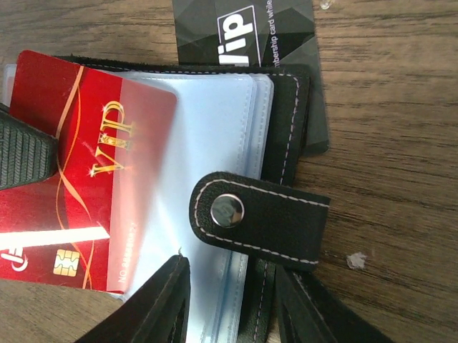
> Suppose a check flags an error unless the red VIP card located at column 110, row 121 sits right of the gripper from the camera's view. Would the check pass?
no
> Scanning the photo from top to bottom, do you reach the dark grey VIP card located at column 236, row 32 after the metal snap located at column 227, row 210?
no
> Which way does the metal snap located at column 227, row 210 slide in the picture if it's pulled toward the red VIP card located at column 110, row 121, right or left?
left
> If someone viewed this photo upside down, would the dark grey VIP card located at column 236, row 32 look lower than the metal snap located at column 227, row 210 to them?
yes
